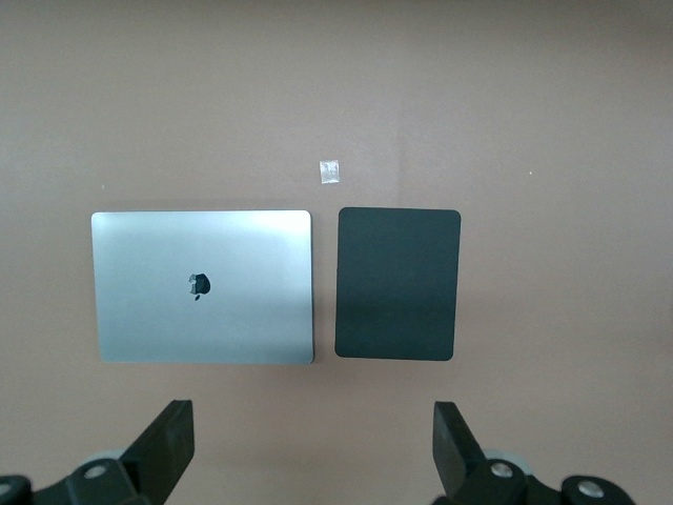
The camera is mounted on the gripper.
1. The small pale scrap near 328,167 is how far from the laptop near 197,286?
24.3 centimetres
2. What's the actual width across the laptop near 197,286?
21.1 centimetres
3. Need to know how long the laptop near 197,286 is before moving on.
30.7 centimetres
